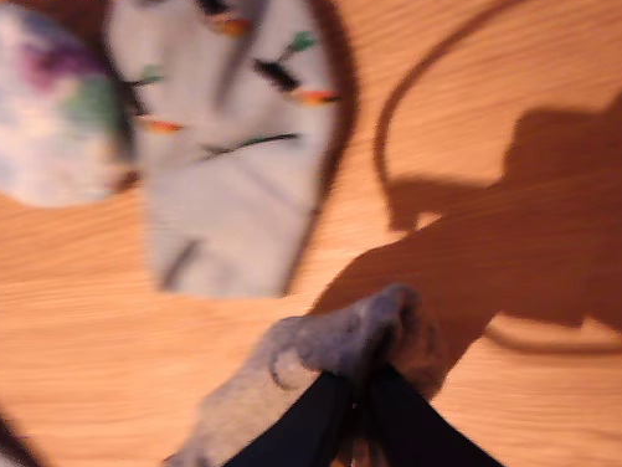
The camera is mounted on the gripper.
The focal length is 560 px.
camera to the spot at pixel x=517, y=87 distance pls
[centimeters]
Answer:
17.2 centimeters.
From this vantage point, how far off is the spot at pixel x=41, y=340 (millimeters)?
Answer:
258 millimeters, roughly.
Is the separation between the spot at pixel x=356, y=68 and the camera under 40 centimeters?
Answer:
Yep
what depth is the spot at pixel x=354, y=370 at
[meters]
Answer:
Roughly 0.113 meters.
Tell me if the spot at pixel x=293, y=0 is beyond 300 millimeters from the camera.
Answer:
Nope
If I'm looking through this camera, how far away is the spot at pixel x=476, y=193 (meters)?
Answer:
Estimated at 0.181 meters.
